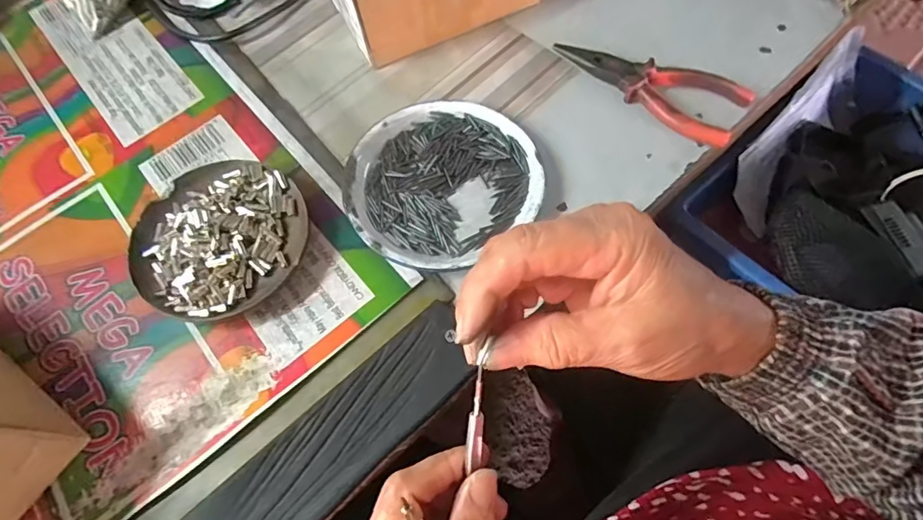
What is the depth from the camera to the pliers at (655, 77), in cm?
38.1
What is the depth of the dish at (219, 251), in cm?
33.6
